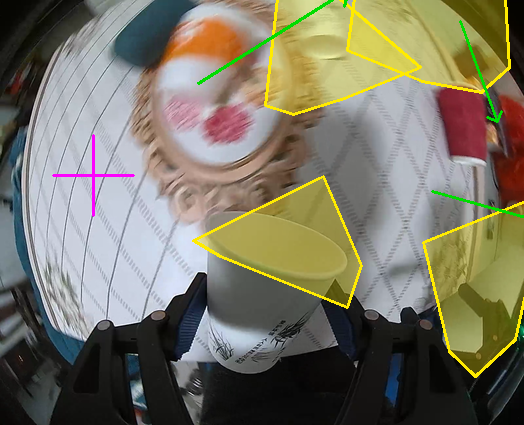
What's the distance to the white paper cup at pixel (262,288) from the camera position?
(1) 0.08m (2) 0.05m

(1)

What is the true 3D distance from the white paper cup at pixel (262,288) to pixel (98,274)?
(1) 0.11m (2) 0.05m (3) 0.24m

(3)

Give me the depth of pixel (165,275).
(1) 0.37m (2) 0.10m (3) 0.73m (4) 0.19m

(4)

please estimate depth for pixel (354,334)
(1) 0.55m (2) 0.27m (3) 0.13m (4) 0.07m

(4)

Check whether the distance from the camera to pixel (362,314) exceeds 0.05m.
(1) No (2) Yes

(2)

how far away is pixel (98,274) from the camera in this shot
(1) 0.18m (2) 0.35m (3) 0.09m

(1)

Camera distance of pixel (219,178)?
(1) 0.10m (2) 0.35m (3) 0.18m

(3)

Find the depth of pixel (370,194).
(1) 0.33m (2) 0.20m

(2)

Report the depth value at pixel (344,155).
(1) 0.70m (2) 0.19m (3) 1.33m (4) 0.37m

(2)

